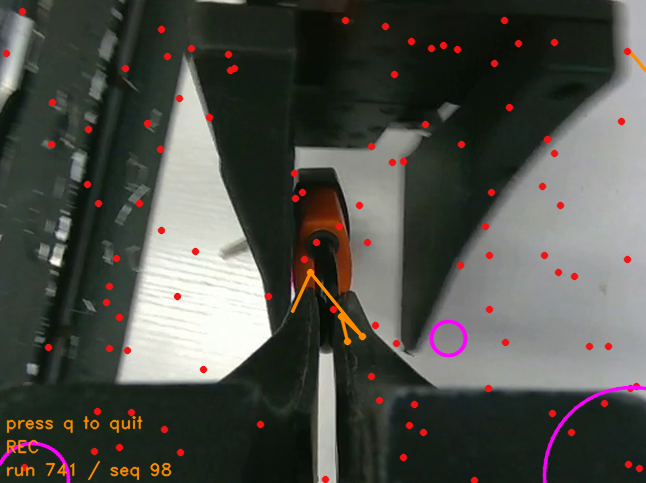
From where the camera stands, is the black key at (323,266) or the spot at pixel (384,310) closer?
black key at (323,266)

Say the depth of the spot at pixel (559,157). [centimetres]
25.4

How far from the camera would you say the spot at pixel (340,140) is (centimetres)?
17.9

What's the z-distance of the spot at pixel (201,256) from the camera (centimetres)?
25.8

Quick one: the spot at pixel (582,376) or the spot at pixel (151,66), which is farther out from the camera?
spot at pixel (151,66)

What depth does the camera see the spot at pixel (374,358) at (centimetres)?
9.2

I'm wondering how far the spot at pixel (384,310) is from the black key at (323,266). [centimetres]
11.0

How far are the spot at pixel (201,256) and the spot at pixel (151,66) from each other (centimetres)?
11.8

